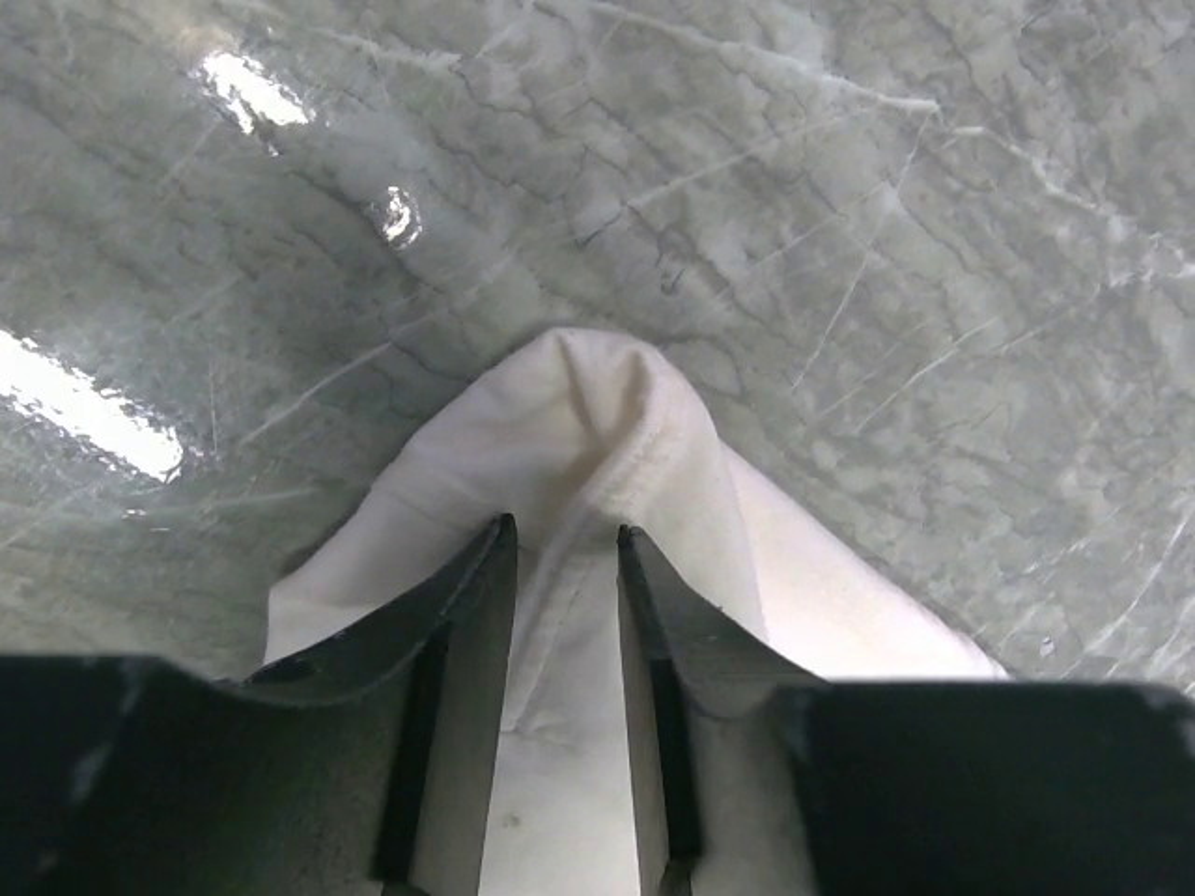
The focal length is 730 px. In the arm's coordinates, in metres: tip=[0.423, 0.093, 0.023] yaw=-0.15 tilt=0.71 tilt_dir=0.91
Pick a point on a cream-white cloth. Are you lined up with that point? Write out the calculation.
Cream-white cloth: pixel (583, 437)
Spot straight below the gripper: (556, 530)
Offset right in the image ≈ 0.005 m
Offset up in the image ≈ 0.020 m
Image right, in the arm's axes = (cos(yaw), sin(yaw)) = (cos(-0.15), sin(-0.15)) = (0.989, -0.149)
Image up, in the arm's axes = (-sin(yaw), cos(yaw)) = (0.149, 0.989)
Move = offset right × image right + offset up × image up = 0.005 × (0.989, -0.149) + 0.020 × (0.149, 0.989) = (0.008, 0.019) m
Goal = tip + move = (0.423, 0.093) + (0.008, 0.019) = (0.431, 0.112) m
Distance to move = √(0.008² + 0.019²) = 0.021 m
Lined up (within 0.02 m)? 0.021 ≥ 0.02, so no
